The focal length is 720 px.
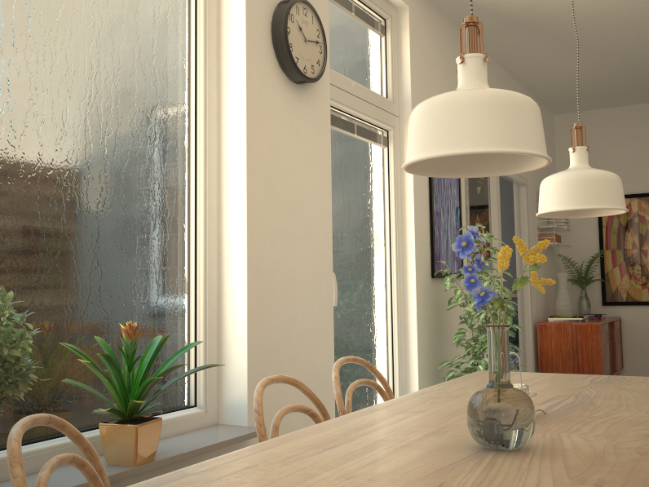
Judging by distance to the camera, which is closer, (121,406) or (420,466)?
(420,466)

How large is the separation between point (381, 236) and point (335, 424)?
2.68 metres

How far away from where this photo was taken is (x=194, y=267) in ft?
9.22

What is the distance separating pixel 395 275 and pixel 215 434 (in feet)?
6.06

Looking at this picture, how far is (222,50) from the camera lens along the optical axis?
2927 millimetres

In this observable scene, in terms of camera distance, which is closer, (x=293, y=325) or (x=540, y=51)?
(x=293, y=325)

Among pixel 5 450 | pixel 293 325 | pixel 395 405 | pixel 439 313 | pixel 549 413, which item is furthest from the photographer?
pixel 439 313

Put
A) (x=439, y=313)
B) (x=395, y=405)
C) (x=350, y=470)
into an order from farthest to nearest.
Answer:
1. (x=439, y=313)
2. (x=395, y=405)
3. (x=350, y=470)

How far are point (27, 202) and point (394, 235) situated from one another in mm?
2424

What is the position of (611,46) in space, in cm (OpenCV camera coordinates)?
(223, -154, 553)

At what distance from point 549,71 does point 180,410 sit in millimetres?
4760

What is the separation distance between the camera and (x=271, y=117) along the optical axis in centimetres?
300

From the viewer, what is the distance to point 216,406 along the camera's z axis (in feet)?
9.29

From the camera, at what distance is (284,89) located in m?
3.09

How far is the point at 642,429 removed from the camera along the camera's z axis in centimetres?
138

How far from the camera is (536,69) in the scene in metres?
6.12

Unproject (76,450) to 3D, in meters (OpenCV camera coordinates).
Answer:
(-0.76, 0.63, 2.25)

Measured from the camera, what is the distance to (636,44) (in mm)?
5493

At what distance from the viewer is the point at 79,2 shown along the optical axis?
7.80 feet

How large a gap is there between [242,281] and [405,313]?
1664 millimetres

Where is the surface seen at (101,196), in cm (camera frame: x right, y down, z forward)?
(-74, -16, 242)

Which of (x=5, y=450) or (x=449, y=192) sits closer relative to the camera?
(x=5, y=450)

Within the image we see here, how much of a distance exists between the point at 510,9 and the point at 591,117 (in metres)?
3.19
